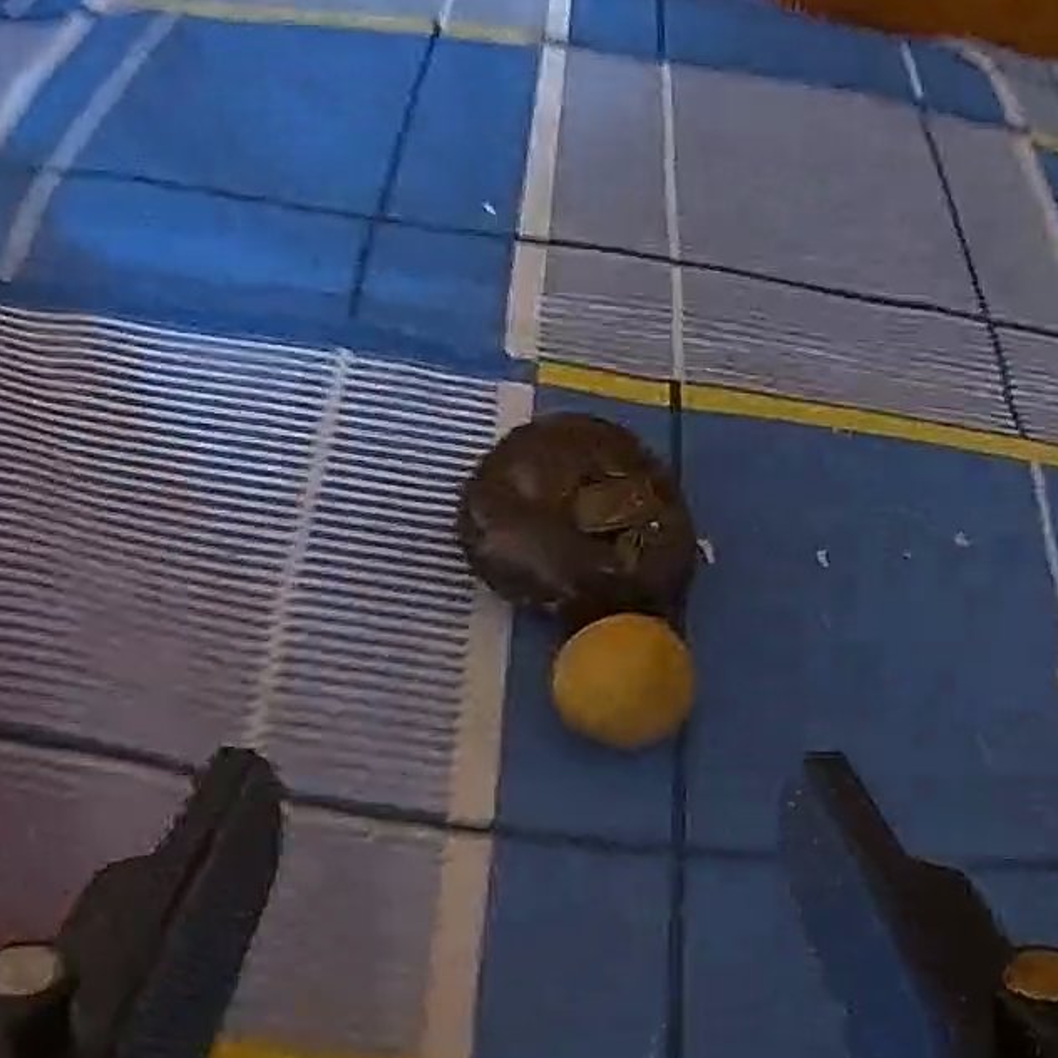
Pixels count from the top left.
Prompt: Name the smaller of the two real objects: the dark wrinkled fruit @ 578,526 or the pale round fruit @ 623,677.
Response: The pale round fruit.

Prompt: what's the camera-frame offset from the dark wrinkled fruit @ 578,526 to the pale round fruit @ 623,677 (left/right, up/down, forward/back)?
Response: 7mm to the right, 25mm down, 14mm back.

